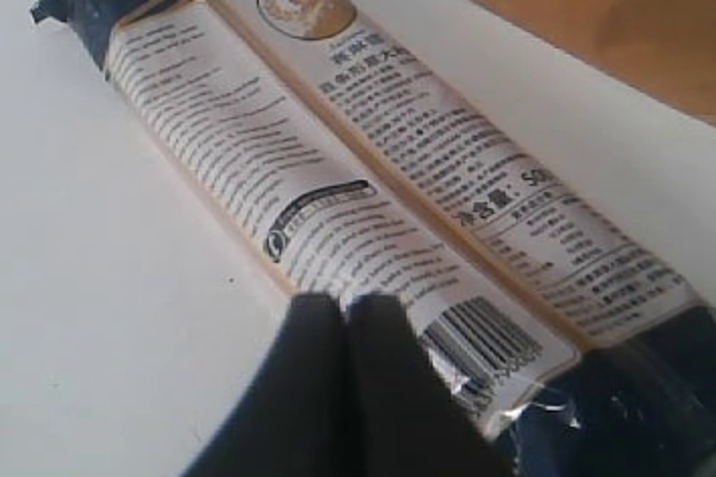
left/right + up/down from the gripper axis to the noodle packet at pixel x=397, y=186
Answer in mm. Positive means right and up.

16, -46

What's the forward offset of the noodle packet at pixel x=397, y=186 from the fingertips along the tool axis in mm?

145

